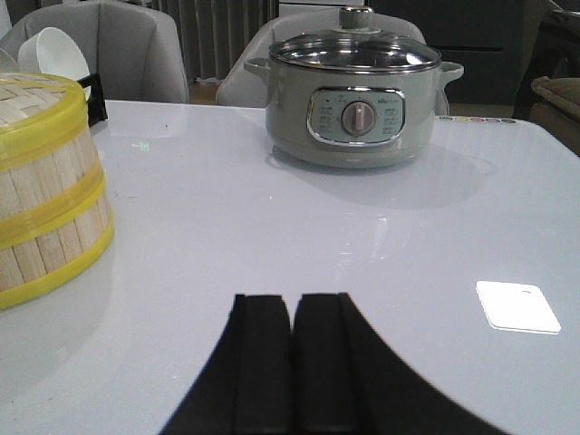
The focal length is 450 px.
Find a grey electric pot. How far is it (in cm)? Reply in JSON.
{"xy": [353, 88], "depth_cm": 53.2}
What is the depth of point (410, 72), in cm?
54.3
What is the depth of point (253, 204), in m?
0.52
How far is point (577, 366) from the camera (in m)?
0.32
